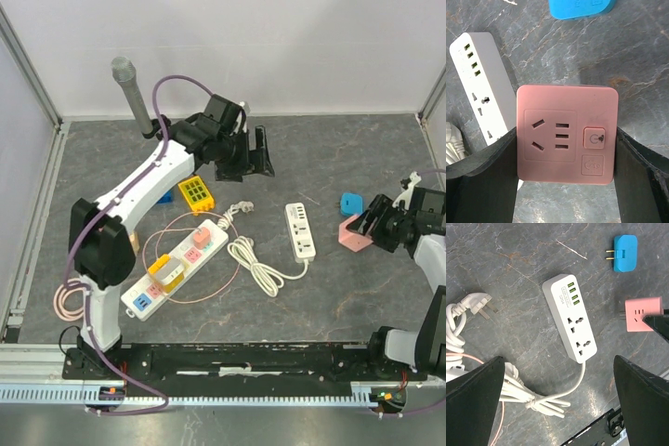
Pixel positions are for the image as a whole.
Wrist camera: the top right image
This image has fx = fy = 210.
estimated depth of the white socket strip at [485, 81] (centimetres)	24
the white socket strip at [485, 81] lateral offset from jaws (centimetres)	left 9
finger-to-pink square plug at [567, 115] gap (centimetres)	3
